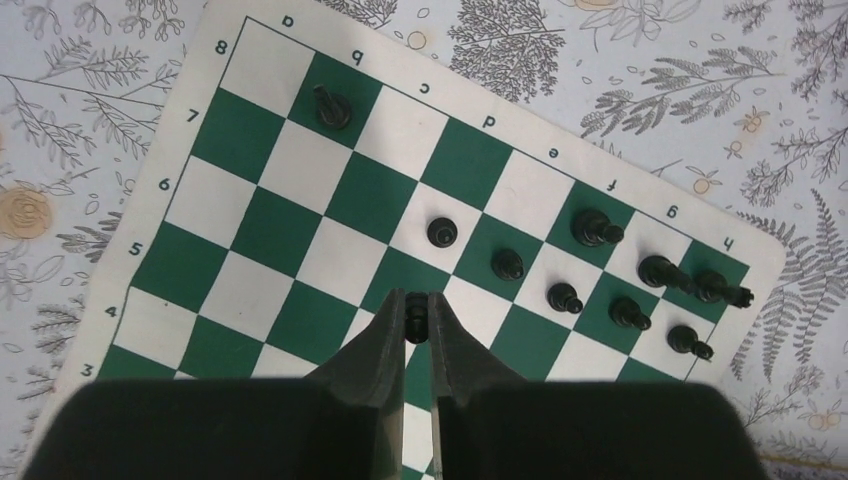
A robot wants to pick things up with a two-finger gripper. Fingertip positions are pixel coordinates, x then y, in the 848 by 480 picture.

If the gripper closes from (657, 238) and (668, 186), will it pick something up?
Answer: No

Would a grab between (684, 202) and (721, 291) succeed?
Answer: No

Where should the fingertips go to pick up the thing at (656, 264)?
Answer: [[629, 244], [688, 299]]

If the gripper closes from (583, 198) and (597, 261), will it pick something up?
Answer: Yes

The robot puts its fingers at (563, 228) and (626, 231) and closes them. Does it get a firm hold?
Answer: Yes

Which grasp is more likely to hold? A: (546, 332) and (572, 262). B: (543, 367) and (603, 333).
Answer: A

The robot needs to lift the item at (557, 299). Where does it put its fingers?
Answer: [[538, 287], [588, 308]]

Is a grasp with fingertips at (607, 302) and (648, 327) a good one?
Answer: Yes

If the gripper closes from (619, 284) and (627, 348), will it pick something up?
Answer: Yes

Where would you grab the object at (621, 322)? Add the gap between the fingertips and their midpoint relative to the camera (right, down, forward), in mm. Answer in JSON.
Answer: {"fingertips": [[610, 334], [641, 290]], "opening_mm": 29, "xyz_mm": [108, 37, 231]}

